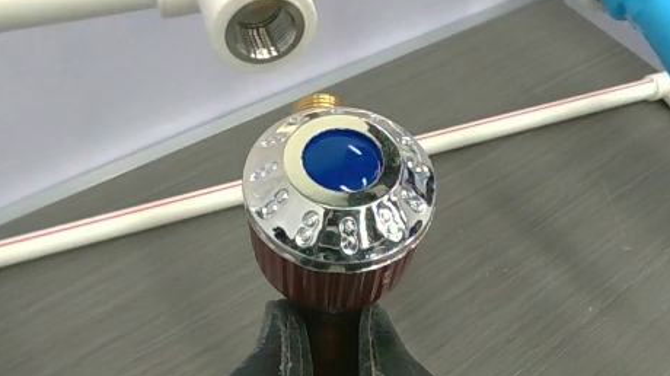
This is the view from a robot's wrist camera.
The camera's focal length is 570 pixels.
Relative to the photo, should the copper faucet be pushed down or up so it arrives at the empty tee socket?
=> Up
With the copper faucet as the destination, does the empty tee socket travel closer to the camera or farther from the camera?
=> Closer
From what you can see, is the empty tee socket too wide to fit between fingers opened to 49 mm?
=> Nope
